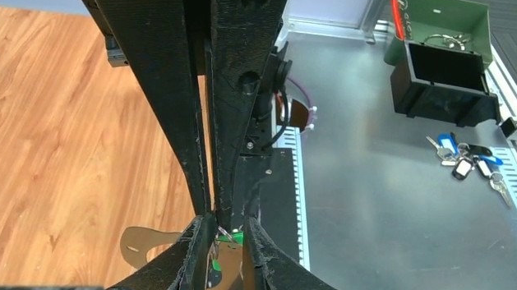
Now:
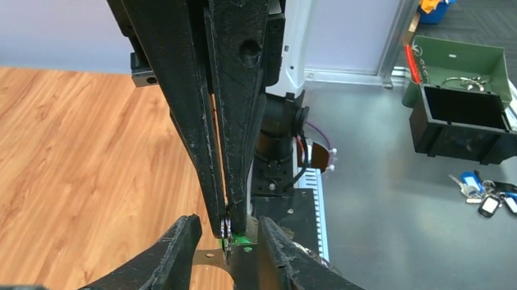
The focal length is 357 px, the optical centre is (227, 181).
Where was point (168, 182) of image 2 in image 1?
[139, 139]
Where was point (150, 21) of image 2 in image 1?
moved
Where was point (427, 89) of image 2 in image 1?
[412, 46]
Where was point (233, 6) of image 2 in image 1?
moved
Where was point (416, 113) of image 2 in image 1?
[398, 72]
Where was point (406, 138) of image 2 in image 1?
[386, 97]
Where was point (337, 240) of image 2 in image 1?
[315, 202]
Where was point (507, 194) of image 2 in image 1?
[480, 157]
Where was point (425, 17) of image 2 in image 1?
out of view
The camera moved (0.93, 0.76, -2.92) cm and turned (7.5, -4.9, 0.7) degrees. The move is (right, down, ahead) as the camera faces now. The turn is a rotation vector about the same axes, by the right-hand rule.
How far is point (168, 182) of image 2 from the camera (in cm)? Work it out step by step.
Same point in image 1: (139, 139)
Lens distortion: small
With the camera's turn undone = (139, 139) rotated by (-7.5, 4.9, -0.7) degrees = (171, 187)
Disparity in y = 187 − 182 = 5 px, too small to triangulate
Depth by eye ≈ 60.7 cm
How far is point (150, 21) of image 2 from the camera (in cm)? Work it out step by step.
Same point in image 1: it moved, so can't triangulate
Depth by eye ≈ 11.7 cm
